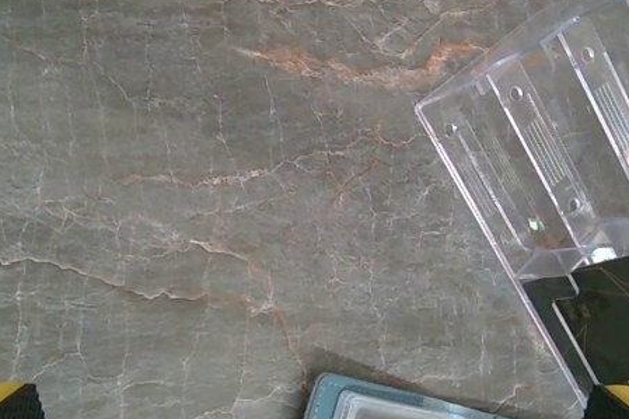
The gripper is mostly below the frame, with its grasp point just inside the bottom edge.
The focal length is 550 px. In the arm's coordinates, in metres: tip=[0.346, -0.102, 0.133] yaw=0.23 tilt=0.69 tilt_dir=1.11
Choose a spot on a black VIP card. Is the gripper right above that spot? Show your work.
Black VIP card: pixel (618, 324)
Going straight down, the gripper lands at: (162, 321)
Gap right in the image ≈ 0.206 m
Gap up in the image ≈ -0.013 m
Image right, in the arm's axes = (cos(yaw), sin(yaw)) = (cos(0.23), sin(0.23)) = (0.974, 0.228)
Image up, in the arm's axes = (-sin(yaw), cos(yaw)) = (-0.228, 0.974)
Move = gap right * image right + gap up * image up = 0.206 * (0.974, 0.228) + (-0.013) * (-0.228, 0.974) = (0.204, 0.034) m
Target = tip + move = (0.346, -0.102) + (0.204, 0.034) = (0.550, -0.068) m
Distance to move = sqrt(0.204^2 + 0.034^2) = 0.207 m
Lined up (within 0.02 m)? 0.207 >= 0.02, so no
